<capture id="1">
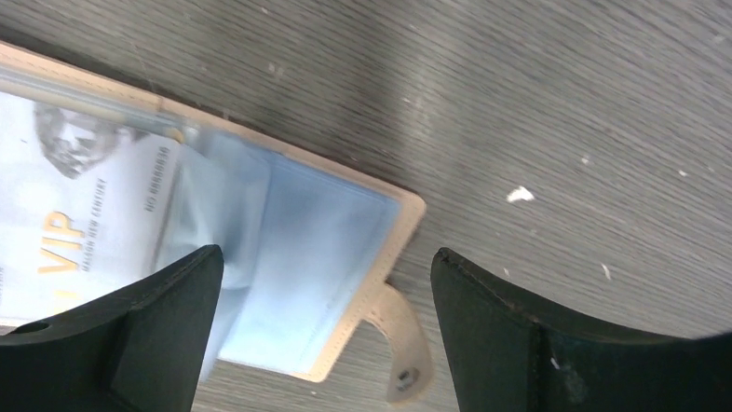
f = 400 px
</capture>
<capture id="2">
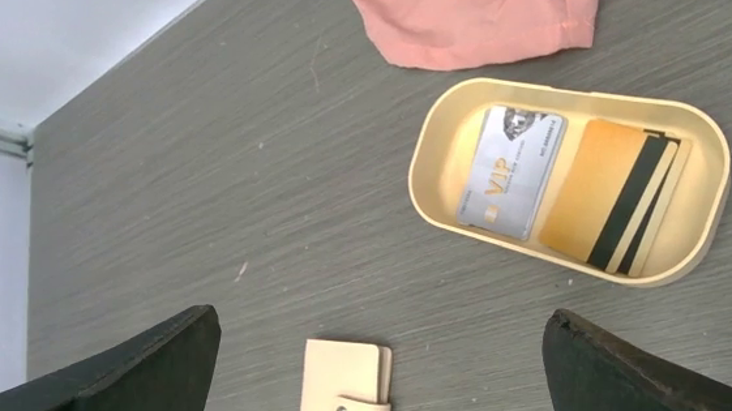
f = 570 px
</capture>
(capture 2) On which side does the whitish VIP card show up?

right

